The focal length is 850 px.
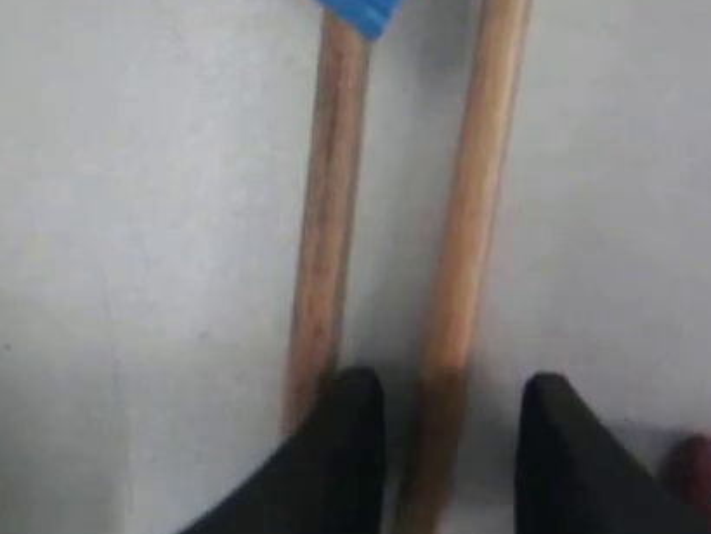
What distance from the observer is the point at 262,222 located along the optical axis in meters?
0.127

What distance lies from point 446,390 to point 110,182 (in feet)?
0.189

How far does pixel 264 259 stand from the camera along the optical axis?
0.128m

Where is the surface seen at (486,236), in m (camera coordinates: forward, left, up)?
(0.124, -0.019, 0.004)

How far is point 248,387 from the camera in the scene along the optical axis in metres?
0.130

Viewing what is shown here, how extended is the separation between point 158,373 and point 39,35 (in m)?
0.052

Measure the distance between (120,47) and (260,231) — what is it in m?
0.033

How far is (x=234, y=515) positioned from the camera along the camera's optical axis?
0.080 meters

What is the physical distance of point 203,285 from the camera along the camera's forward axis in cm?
12.9

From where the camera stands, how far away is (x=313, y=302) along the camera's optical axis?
127 millimetres

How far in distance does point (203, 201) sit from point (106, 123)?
0.018 m

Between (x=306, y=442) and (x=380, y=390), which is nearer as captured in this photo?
(x=306, y=442)

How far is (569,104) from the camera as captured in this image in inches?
4.80

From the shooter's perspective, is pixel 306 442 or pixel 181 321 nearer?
pixel 306 442

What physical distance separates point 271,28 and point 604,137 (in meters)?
0.051

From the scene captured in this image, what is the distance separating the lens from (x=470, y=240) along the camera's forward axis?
0.405 feet

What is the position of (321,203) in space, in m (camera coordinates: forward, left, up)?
(0.126, 0.005, 0.009)

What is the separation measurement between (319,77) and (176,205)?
28mm

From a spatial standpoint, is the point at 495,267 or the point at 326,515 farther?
the point at 495,267

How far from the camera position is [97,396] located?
0.132 metres

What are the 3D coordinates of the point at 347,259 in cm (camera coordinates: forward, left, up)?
(12.7, 0.1, 0.1)
